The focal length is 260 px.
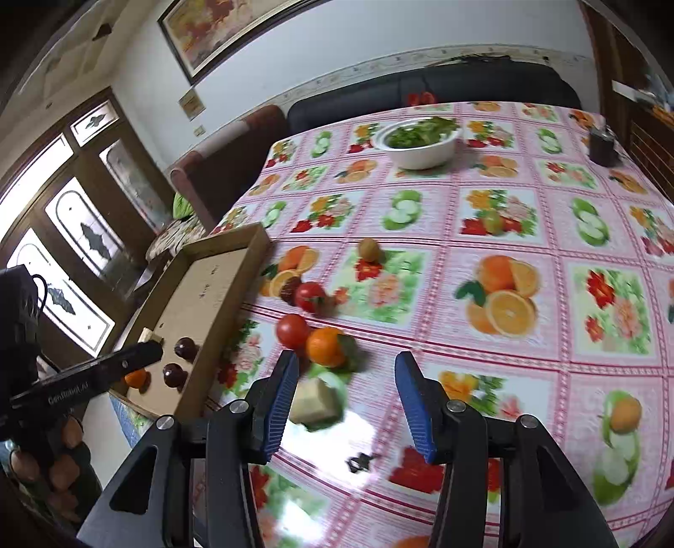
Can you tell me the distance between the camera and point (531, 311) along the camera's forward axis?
173 mm

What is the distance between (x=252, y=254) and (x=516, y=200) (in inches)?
13.71

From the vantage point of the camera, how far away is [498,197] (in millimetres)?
268

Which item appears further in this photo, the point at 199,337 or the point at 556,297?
the point at 199,337

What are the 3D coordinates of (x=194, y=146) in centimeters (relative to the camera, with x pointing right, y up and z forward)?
(-160.4, 154.8, 215.1)

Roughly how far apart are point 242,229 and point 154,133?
10.743 feet

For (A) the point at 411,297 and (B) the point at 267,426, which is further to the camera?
(A) the point at 411,297

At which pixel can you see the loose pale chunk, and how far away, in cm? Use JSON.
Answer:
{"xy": [316, 401], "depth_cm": 17.0}

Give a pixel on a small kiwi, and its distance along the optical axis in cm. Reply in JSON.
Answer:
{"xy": [369, 249], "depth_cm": 26.5}

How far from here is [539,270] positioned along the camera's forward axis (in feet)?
0.625

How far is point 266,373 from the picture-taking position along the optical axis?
9.05 inches

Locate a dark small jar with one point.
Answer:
[603, 146]

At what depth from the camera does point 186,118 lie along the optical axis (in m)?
1.852

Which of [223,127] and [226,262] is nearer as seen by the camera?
[226,262]

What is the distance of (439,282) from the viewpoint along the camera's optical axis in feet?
0.749

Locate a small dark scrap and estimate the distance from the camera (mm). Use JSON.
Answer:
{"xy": [358, 463], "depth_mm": 149}

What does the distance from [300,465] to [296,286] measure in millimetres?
178

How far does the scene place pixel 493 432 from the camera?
0.064 meters

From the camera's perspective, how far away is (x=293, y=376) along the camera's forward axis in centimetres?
10.9

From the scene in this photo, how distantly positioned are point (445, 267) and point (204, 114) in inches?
105.16

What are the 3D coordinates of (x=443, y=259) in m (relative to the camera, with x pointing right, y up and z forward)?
(0.099, 0.031, 0.244)
